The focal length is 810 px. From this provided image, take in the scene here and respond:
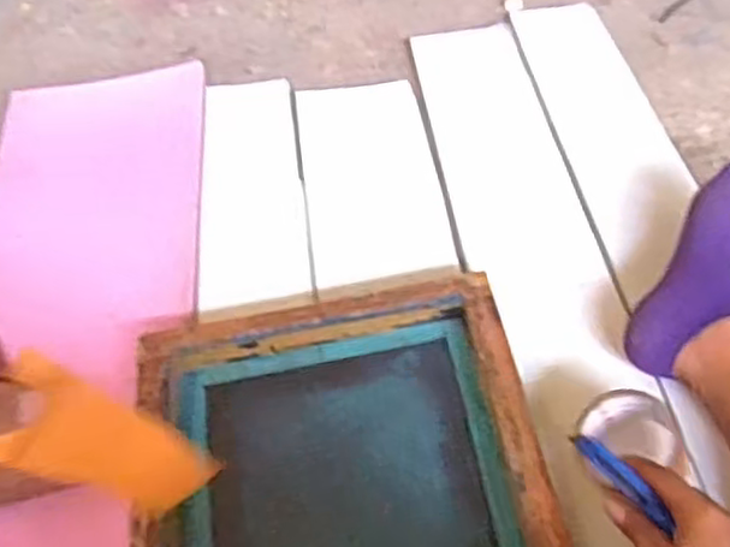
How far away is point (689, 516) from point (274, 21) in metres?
0.89

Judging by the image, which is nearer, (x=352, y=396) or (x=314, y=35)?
(x=352, y=396)

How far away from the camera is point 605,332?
0.80 m

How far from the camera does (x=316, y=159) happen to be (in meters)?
1.00

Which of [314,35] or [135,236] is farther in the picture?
[314,35]

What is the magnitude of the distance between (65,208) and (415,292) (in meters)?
0.44

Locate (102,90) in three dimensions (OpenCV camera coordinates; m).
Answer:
(-0.352, -0.249, 1.091)

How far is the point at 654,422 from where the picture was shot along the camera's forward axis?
2.269ft

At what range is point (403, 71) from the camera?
3.528 feet

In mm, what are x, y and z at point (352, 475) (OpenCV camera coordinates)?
(-9, 182, 764)

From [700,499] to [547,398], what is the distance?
0.20 metres

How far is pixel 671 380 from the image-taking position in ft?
2.46

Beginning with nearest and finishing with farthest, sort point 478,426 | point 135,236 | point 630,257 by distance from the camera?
point 478,426 < point 630,257 < point 135,236

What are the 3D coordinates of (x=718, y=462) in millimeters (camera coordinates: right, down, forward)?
(306, 161, 702)

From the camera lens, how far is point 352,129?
40.48 inches

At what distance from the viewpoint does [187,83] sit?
1096 millimetres

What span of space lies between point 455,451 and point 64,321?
446 mm

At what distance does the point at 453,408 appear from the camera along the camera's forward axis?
77.8 centimetres

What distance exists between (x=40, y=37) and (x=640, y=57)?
0.87 meters

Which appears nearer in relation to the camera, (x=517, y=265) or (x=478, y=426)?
(x=478, y=426)

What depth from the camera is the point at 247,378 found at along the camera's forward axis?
829mm

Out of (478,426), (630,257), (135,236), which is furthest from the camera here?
(135,236)

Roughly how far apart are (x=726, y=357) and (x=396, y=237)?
377 mm
